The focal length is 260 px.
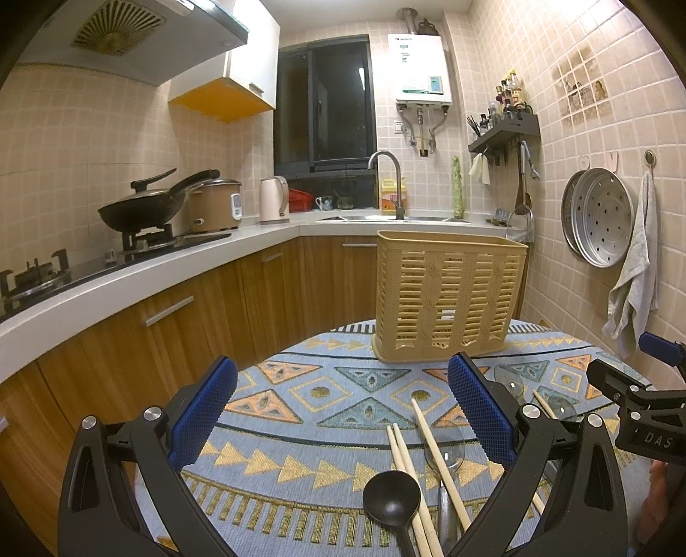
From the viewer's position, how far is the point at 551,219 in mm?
756

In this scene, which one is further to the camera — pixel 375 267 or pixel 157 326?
pixel 375 267

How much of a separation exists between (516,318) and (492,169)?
82.8 cm

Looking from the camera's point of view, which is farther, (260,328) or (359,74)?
(359,74)

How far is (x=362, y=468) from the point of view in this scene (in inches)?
6.51

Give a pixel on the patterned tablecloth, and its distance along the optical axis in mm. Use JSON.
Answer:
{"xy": [300, 433], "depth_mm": 200}

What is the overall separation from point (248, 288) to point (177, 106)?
3.469 feet

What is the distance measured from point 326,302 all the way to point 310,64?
1.677 metres

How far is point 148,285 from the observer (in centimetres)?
37.0

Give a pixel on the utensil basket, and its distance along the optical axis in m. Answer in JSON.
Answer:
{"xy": [446, 296], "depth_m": 0.278}

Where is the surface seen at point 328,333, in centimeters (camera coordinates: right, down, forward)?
(-2.1, 7.0, 37.2)

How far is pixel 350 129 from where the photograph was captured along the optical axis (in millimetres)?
1523

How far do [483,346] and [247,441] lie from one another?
296 mm

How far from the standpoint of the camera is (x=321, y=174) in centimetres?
163.3

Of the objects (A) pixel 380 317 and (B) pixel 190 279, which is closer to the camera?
(A) pixel 380 317

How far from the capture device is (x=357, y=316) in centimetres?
118.9

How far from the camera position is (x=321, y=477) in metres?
0.158

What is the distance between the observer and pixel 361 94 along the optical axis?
1.431 metres

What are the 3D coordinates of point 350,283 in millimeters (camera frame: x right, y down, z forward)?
(31, -1, 1149)
